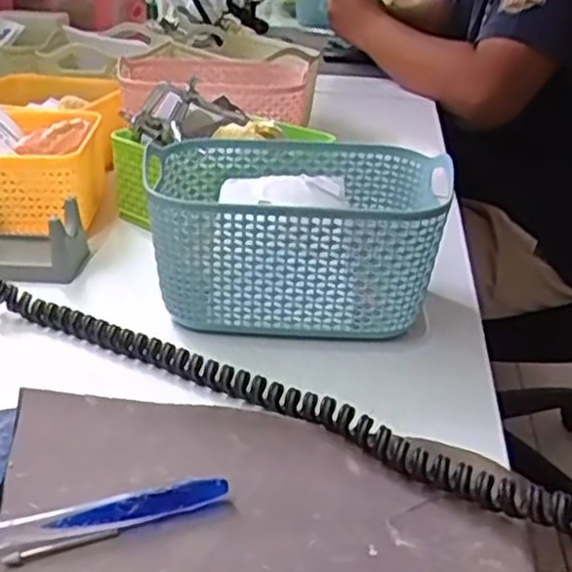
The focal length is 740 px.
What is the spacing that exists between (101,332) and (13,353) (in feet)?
0.179

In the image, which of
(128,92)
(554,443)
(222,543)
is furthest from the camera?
(554,443)

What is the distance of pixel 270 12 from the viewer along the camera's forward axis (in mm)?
1636

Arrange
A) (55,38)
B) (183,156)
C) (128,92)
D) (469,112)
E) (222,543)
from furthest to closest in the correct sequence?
(469,112), (55,38), (128,92), (183,156), (222,543)

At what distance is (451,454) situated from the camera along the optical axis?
33.5cm

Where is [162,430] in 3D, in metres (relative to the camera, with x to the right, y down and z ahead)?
(-0.057, 0.066, 0.335)

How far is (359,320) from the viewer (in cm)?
41.2

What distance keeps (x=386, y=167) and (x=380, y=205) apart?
0.026 meters

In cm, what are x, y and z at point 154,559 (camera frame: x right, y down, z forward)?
(-4.9, 10.1, 26.8)

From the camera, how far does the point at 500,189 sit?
114.5cm

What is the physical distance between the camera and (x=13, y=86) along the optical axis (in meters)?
0.743

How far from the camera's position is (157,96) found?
1.724ft

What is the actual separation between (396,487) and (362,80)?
0.877 m

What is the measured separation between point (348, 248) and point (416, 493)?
0.437 feet

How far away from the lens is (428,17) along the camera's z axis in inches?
59.88

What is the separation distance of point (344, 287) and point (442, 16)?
1.249m

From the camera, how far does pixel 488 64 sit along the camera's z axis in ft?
3.139

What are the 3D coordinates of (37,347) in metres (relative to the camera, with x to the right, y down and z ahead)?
(-0.140, 0.034, 0.410)

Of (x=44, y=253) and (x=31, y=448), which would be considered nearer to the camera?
(x=31, y=448)

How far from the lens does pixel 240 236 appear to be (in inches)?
15.13

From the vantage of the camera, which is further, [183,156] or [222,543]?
[183,156]

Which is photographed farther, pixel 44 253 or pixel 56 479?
pixel 44 253

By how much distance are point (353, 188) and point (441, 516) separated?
0.250 metres
